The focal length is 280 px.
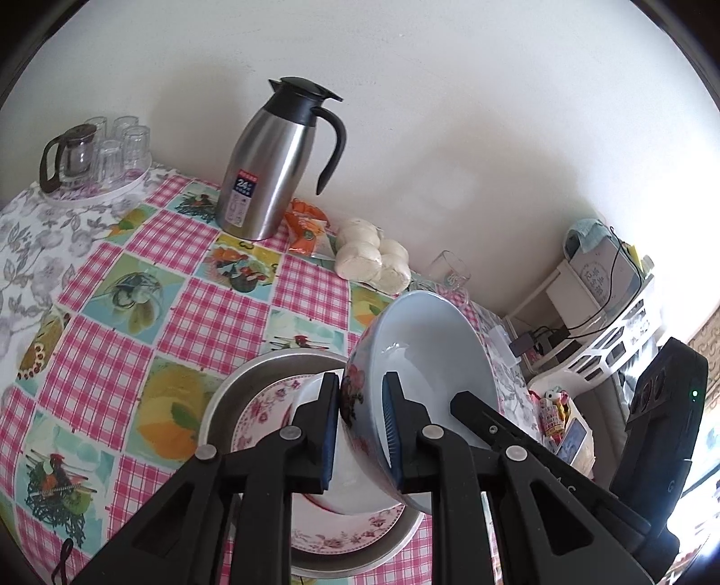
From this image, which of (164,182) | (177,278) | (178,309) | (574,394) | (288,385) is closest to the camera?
(288,385)

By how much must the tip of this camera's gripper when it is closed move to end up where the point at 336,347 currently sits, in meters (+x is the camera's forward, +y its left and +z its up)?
(0.264, 0.032, -0.020)

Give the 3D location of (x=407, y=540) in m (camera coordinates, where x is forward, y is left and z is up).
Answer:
(0.192, -0.046, -0.220)

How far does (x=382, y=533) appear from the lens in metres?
0.191

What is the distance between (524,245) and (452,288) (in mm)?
332

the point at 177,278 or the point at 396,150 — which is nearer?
the point at 177,278

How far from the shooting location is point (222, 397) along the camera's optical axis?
0.212 meters

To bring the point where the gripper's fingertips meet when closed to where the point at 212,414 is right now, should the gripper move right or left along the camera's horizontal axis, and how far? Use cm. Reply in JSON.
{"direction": "left", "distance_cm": 12.2}

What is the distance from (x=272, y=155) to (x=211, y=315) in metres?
0.243

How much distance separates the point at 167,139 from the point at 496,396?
2.346 feet

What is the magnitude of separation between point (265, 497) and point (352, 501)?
11.9 cm

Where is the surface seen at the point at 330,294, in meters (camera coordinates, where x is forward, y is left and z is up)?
(0.454, 0.047, 0.024)

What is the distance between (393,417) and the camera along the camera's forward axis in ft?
0.302

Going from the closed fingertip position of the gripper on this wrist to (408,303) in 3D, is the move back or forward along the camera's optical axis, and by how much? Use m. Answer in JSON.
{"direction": "forward", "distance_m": 0.020}

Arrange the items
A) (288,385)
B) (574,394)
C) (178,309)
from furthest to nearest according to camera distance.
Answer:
(574,394) → (178,309) → (288,385)

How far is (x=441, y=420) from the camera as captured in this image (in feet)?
0.536

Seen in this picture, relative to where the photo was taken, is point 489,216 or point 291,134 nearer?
point 291,134

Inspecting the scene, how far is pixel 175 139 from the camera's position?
0.416 m

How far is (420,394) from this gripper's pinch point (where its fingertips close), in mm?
57

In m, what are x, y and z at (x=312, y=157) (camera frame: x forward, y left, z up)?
(0.494, 0.095, 0.309)

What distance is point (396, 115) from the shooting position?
43.9 centimetres

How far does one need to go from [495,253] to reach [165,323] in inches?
29.55

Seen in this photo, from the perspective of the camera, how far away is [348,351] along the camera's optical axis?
1.324ft

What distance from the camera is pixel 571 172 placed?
1.612 feet

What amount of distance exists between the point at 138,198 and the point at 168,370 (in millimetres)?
347

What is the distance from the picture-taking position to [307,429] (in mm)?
81

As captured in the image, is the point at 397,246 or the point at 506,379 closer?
the point at 397,246
